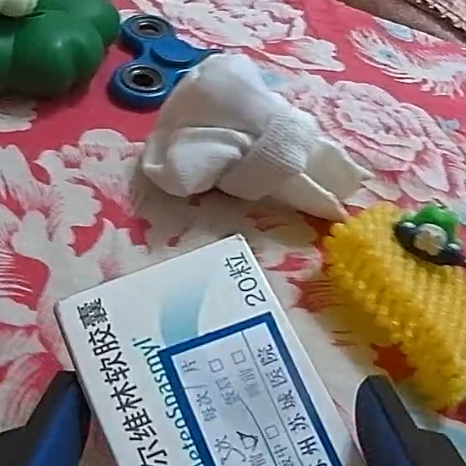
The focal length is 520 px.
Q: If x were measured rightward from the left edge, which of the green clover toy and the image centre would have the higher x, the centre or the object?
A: The centre.
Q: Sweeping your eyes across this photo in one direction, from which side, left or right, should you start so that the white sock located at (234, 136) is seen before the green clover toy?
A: Right.
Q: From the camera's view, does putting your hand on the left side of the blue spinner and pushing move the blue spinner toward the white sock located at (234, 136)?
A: Yes.
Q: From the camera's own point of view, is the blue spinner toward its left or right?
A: Left.
